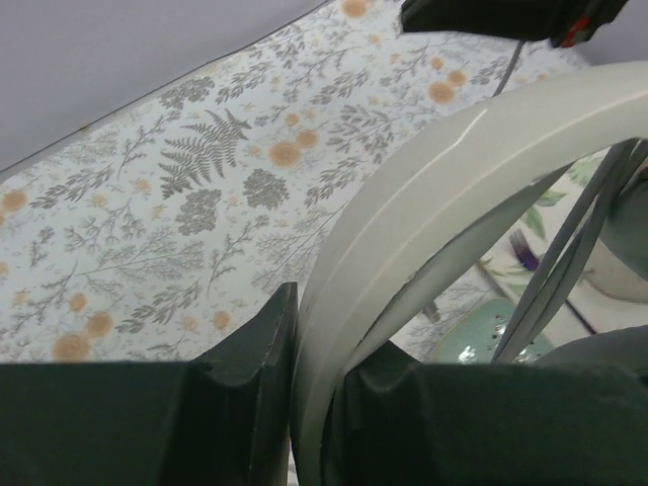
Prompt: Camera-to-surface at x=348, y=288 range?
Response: About 8.1 centimeters.

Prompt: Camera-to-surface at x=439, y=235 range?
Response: About 7.2 centimeters.

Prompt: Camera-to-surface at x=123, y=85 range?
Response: About 54.8 centimeters.

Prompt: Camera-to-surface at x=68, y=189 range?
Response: About 51.4 centimeters.

